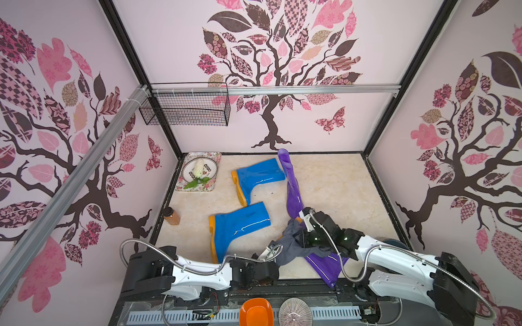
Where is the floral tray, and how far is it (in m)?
(182, 183), 1.086 m
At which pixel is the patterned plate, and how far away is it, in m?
(210, 168), 1.145 m
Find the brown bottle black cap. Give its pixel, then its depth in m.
(172, 217), 0.876 m
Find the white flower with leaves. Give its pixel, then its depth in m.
(198, 165), 1.108 m
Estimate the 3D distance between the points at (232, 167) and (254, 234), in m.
0.428
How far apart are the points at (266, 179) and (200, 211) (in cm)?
37.1
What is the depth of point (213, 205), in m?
1.002
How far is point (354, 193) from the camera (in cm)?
104.8
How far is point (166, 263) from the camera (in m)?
0.478
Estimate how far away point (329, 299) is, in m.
0.737
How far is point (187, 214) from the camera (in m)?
0.973
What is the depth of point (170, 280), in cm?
42.8
